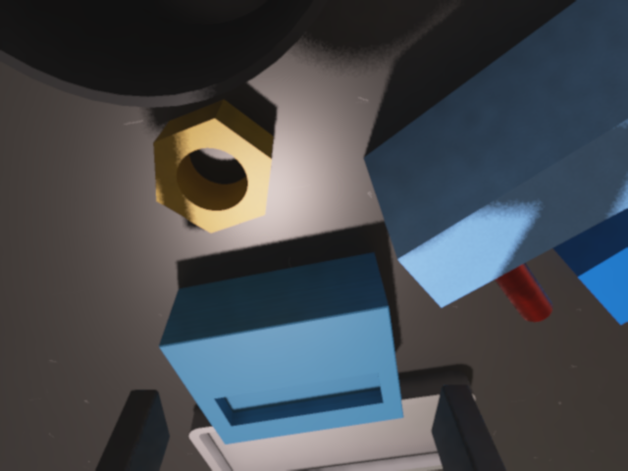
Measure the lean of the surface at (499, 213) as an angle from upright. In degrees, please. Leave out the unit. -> 90
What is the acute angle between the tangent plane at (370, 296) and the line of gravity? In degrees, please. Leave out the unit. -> 0
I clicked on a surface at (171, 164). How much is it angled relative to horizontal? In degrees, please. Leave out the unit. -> 0
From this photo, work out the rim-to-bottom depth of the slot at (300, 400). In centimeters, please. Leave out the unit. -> 0.7
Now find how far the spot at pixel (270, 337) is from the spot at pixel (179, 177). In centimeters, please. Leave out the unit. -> 7.3
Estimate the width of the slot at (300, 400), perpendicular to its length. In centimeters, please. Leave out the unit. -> 2.5
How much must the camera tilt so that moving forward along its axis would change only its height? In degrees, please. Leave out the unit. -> 35
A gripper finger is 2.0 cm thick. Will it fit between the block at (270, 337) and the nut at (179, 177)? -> Yep
